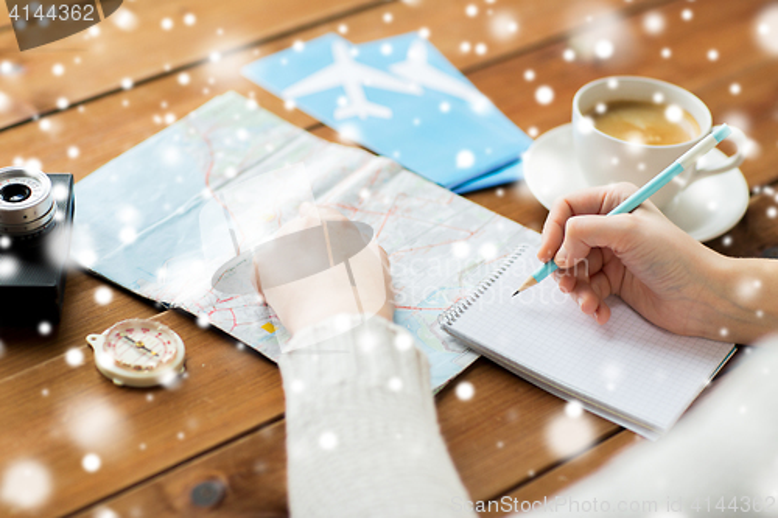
Input: Would you mind estimating how wide the pencil at (x=646, y=192) is? I need it in inches.
Output: 0.3 in
Input: Actual length of the white coffee cup, please.
1. 1.3 in 2. 2.9 in 3. 4.3 in 4. 2.0 in
Output: 3
Input: what is distance of the spiral notebook to the camera
1. 16.4 in 2. 24.8 in
Output: 2
Input: Please report the distance between the lens and the white coffee cup.
1. 50.7 in 2. 27.1 in
Output: 2
